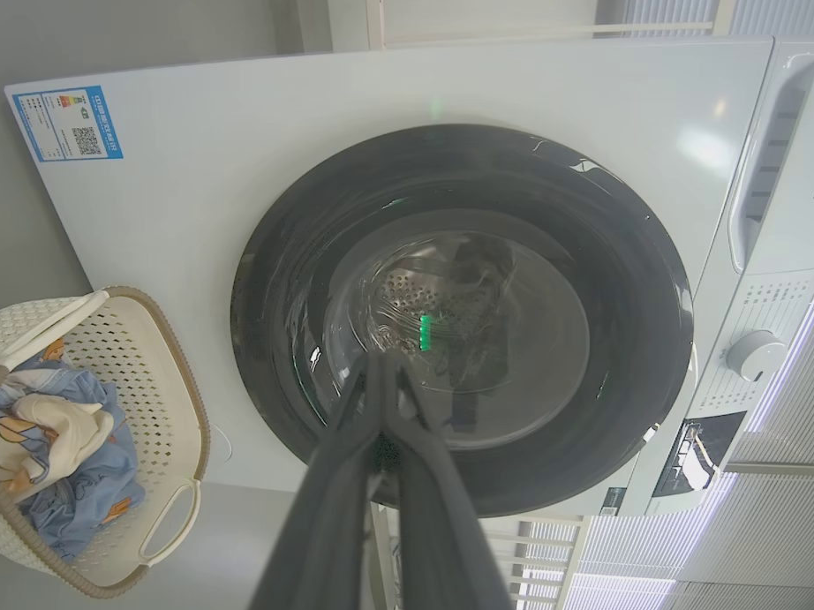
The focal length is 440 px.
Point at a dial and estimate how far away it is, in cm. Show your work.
Pixel: (751, 355)
Opposite edges: (739, 375), (773, 334)
Size in the image = √((773 - 739)² + (375 - 334)²) = 53 px
Physical size ≈ 5.1 cm
Depth = focal length · physical size / size in the image = 440 · 5.1 / 53 = 42.3 cm
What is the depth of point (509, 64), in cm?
34.9
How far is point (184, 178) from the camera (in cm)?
43.2
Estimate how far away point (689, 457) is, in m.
0.534
